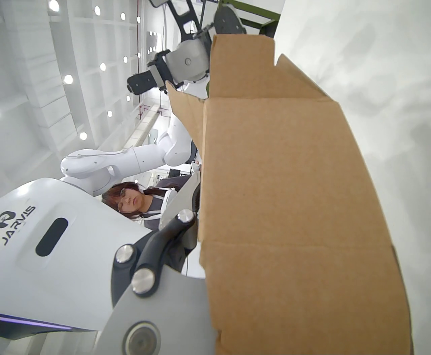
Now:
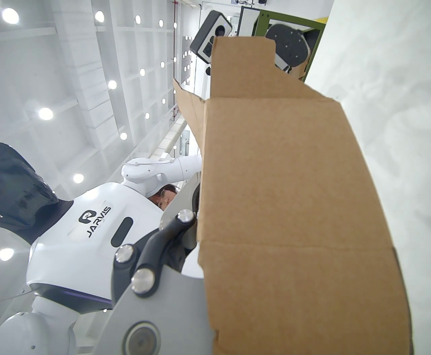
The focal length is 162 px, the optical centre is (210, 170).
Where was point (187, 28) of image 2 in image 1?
[151, 23]
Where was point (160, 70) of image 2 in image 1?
[123, 65]
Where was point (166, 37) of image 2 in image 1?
[129, 31]
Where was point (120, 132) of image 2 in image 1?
[79, 132]
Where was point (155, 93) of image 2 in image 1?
[118, 90]
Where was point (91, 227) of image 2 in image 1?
[7, 232]
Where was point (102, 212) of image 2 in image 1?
[23, 213]
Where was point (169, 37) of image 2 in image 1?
[132, 32]
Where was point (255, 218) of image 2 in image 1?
moved
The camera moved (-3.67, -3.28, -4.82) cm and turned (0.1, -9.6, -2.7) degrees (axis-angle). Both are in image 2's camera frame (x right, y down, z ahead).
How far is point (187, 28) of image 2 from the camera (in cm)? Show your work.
Same point in image 1: (151, 23)
Lens distortion: too large to triangulate
Depth ≈ 598.4 cm
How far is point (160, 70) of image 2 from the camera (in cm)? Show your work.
Same point in image 1: (123, 65)
Lens distortion: too large to triangulate
Depth ≈ 601.4 cm
